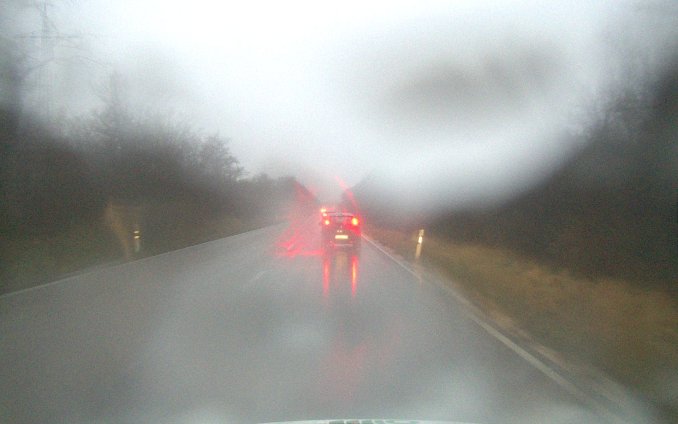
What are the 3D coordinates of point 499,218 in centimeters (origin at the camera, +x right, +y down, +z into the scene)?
(666, 40, 2458)

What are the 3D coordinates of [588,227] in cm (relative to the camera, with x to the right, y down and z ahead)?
(671, 49, 1568)

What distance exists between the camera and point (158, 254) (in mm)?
18464

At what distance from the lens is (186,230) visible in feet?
115

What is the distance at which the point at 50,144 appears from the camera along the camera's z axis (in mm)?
20447

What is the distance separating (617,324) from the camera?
25.0 ft

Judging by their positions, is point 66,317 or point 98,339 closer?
point 98,339

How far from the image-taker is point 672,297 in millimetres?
10357

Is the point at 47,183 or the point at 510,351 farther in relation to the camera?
the point at 47,183

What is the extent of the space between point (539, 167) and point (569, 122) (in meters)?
1.82

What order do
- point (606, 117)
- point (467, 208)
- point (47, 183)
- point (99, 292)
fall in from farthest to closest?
point (467, 208) → point (47, 183) → point (606, 117) → point (99, 292)

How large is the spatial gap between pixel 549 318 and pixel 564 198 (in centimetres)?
1170

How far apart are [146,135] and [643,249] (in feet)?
98.5

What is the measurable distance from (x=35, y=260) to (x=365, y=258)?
1167cm

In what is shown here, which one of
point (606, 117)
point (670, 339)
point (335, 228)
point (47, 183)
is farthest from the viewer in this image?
point (335, 228)

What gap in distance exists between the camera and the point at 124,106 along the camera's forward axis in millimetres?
29792

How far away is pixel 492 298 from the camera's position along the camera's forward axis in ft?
32.7

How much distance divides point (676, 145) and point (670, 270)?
279cm

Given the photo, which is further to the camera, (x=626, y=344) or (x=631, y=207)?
(x=631, y=207)

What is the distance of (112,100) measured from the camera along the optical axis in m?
32.6

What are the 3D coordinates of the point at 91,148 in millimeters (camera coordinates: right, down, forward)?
(-11995, -2701, 27027)

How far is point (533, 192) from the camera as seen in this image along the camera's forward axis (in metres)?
19.8

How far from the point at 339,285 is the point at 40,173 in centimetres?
1153
